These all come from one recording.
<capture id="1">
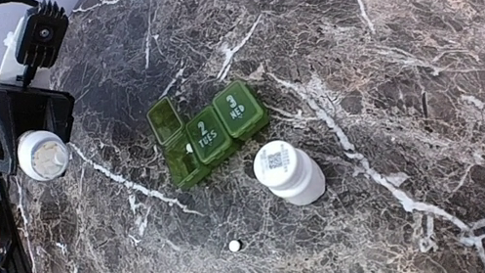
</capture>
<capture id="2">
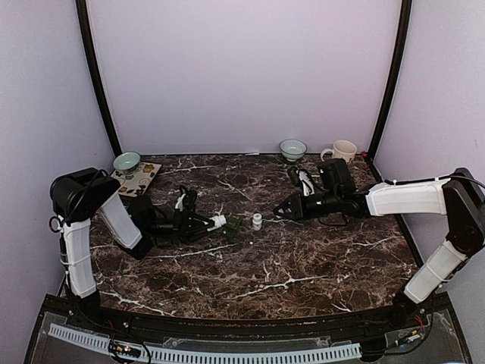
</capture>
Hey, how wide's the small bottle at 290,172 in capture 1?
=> 0.03 meters
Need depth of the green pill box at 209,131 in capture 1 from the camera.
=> 0.24 meters
